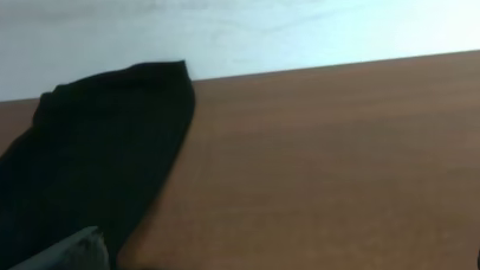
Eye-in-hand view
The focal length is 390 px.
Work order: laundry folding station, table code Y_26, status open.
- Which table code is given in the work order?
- Y_26
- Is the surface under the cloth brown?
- Yes, the surface under the cloth is brown.
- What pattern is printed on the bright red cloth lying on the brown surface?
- The cloth is not bright red; it is very dark, nearly black, and no printed pattern is visible.
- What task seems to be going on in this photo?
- Handling or folding a cloth
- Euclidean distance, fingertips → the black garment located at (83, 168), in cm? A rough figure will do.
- 41 centimeters
